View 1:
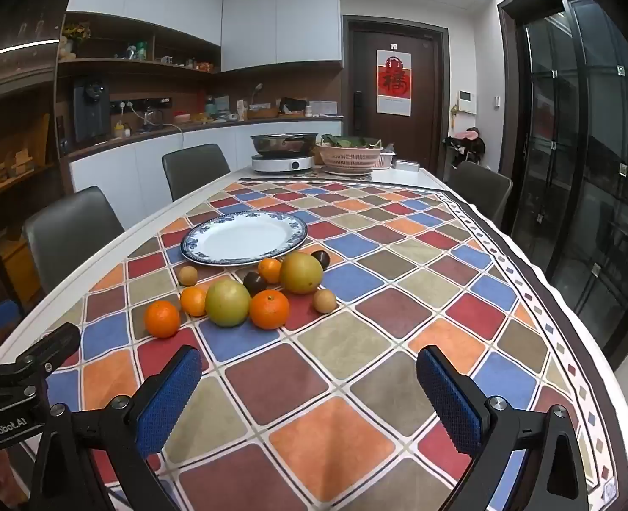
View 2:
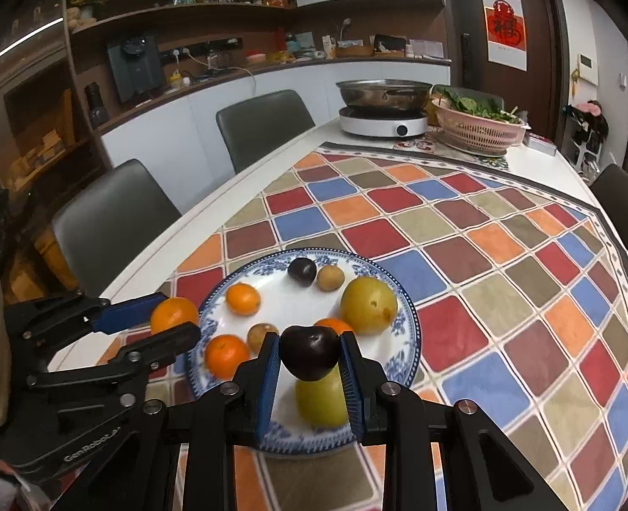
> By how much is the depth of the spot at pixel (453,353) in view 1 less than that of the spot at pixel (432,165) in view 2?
0.252 m
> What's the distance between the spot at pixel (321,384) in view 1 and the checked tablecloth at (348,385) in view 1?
0.022 m
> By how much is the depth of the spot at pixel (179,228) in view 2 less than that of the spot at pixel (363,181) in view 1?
0.412 m
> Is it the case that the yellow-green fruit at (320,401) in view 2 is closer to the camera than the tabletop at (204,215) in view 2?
Yes
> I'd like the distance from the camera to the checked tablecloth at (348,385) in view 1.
0.195 m
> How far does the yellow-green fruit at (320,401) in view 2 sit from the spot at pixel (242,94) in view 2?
1.264 m
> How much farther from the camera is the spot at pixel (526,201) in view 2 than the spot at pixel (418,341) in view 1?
0.116 m
